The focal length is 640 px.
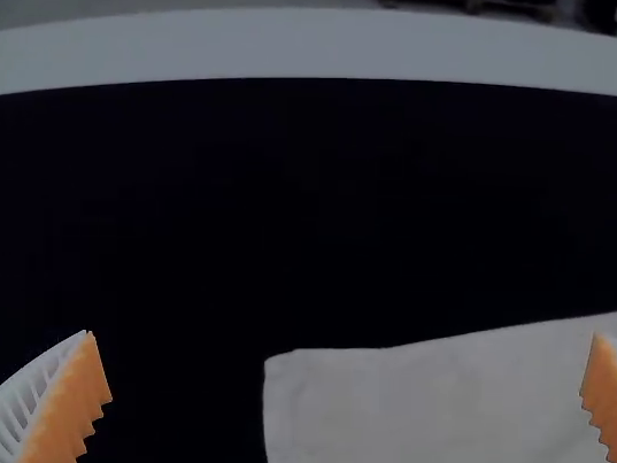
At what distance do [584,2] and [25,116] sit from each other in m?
3.413

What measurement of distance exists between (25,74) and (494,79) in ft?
2.057

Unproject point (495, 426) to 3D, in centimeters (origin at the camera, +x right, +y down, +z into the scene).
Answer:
(12.5, 13.1, 39.4)

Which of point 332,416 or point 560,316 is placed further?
point 560,316

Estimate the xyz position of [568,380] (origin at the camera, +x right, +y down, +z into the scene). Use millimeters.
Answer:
(192, 111, 427)

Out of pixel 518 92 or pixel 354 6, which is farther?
pixel 354 6

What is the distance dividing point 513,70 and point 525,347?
51.7 centimetres

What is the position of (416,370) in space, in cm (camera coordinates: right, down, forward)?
(7.4, 9.6, 42.6)

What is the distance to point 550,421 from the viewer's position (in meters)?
0.398

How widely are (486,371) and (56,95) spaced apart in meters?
0.539

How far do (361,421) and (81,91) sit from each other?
1.615 ft

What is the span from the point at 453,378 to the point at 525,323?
0.292ft

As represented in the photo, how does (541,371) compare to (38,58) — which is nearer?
(541,371)

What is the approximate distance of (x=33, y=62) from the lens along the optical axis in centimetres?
74.1

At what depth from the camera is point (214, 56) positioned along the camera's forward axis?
0.767 meters

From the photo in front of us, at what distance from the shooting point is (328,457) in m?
0.369

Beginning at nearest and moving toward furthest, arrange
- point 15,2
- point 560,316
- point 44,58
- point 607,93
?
point 560,316, point 44,58, point 607,93, point 15,2

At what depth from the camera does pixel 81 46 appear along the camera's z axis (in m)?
0.781

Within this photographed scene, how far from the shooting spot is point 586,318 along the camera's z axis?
0.477 m

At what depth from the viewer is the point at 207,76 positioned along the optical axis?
0.724m

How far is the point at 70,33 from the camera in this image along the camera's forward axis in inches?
31.97

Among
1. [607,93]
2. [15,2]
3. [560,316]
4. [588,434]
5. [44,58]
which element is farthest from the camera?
[15,2]

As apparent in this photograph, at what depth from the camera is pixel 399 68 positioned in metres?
0.792
